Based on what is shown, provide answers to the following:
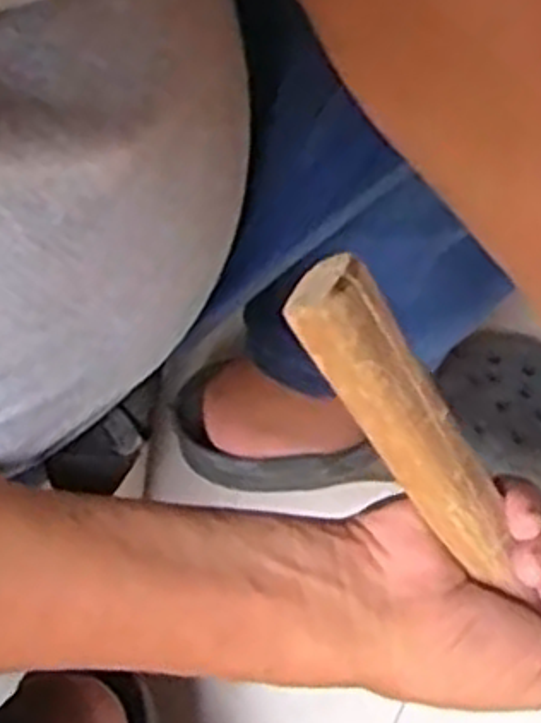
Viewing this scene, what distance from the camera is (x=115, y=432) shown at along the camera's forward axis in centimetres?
41.6

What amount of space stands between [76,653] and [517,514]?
6.57 inches

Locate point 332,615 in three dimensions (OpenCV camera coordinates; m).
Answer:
(0.022, 0.089, 0.371)

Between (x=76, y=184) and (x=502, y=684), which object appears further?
(x=502, y=684)

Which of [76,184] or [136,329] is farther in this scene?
[136,329]

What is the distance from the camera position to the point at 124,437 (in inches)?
16.43

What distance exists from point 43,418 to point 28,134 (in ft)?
0.38

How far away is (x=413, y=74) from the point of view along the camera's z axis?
38.2cm

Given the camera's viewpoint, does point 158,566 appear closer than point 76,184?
No

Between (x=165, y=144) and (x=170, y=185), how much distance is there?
0.52 inches

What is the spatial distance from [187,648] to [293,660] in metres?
0.04

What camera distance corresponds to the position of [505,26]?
1.196 ft

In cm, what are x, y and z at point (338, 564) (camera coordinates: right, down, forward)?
(2.4, 7.3, 38.2)

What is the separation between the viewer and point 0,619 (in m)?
0.34

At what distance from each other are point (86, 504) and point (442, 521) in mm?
126

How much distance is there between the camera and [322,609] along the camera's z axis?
37.1 centimetres

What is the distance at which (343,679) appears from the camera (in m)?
0.37

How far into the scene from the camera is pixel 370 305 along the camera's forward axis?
35.8 cm

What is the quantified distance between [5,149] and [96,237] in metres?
0.06

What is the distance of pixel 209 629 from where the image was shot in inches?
14.06

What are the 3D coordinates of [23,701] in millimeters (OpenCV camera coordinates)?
(-125, 171, 530)
